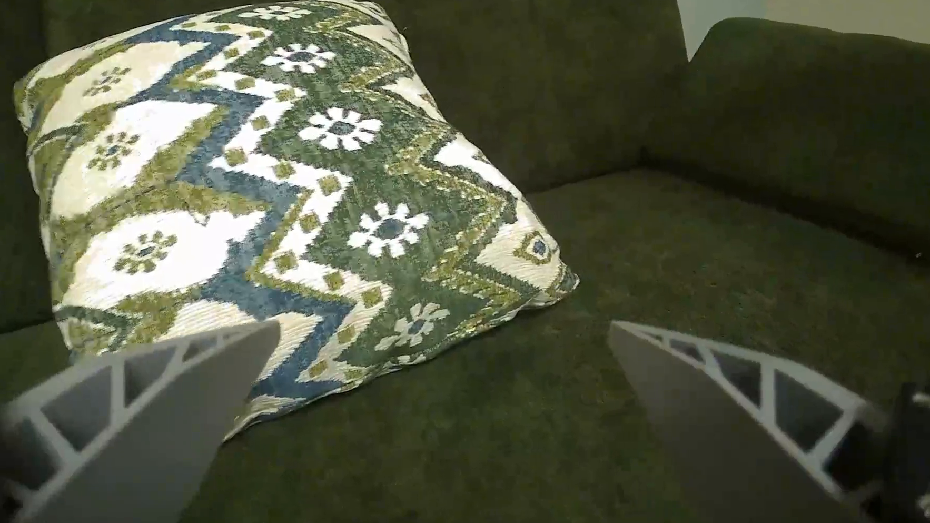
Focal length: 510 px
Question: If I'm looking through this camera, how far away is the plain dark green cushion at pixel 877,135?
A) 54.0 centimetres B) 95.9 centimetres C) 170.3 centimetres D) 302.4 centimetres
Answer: A

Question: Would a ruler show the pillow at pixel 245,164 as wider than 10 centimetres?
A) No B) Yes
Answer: B

